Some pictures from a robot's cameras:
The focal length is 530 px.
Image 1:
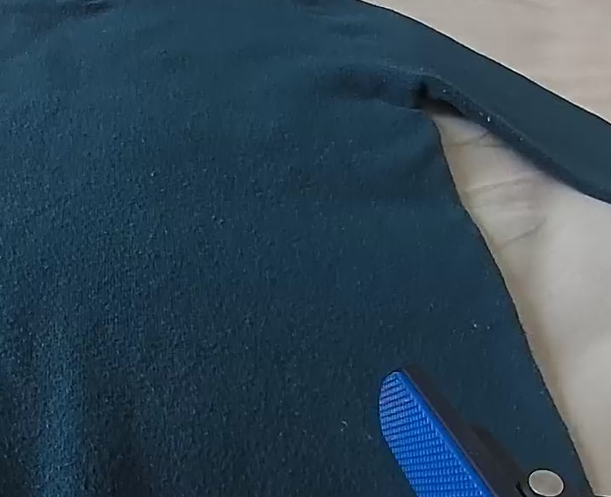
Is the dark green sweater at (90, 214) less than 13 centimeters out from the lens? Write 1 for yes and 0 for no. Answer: 0
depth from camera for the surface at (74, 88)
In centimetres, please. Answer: Close to 29.4 centimeters.
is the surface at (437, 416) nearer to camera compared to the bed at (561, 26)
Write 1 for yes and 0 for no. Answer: 1
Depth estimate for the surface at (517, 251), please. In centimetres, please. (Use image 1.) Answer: That's 30.7 centimeters.
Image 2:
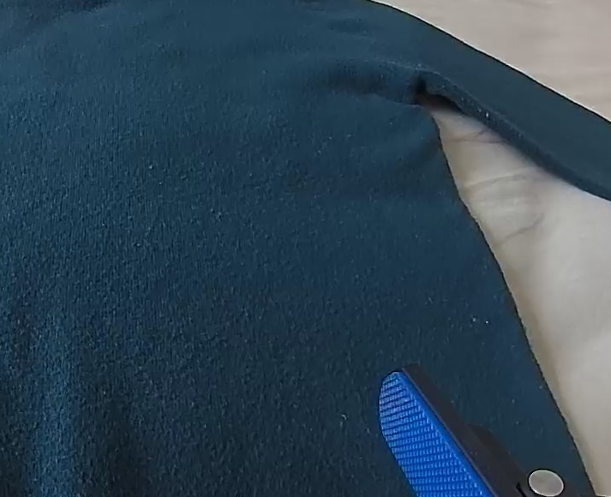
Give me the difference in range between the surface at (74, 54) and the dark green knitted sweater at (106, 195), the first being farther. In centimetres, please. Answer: 6.3 centimeters more distance.
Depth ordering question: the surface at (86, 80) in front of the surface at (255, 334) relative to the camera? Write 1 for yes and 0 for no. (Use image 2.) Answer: 0
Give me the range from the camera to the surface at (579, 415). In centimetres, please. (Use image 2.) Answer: Depth: 25.0 centimeters.
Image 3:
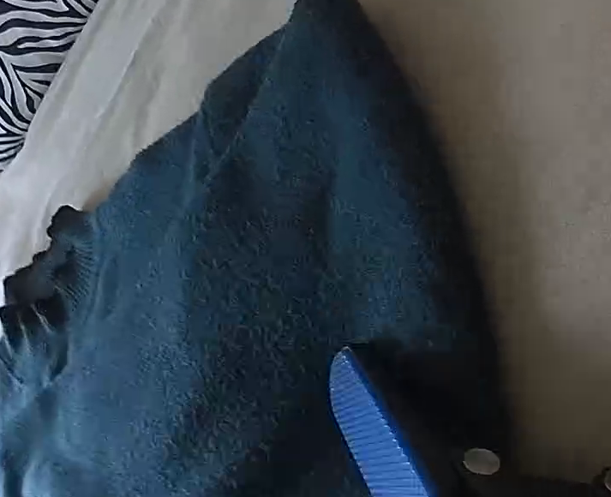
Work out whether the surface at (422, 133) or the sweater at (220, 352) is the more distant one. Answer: That would be the sweater at (220, 352).
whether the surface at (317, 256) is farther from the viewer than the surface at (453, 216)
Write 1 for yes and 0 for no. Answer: 1
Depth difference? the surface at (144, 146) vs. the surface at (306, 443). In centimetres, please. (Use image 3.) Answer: 14.3 centimeters.
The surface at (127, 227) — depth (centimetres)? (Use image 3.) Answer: 22.1 centimeters, roughly.
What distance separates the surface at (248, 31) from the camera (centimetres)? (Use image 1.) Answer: I'd say 37.1 centimeters.
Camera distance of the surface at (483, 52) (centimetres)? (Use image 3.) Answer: Close to 10.9 centimeters.
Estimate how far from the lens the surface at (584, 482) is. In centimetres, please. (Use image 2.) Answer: About 21.6 centimeters.
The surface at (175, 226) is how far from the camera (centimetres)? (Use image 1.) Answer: Maybe 24.9 centimeters.
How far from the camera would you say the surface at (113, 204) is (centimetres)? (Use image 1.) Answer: The surface at (113, 204) sits about 24.8 centimeters away.
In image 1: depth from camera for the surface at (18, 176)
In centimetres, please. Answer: Depth: 24.3 centimeters.
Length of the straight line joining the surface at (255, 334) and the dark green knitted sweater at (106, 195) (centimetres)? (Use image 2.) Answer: 10.1 centimeters
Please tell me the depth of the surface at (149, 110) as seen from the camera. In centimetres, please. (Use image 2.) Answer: Maybe 29.0 centimeters.
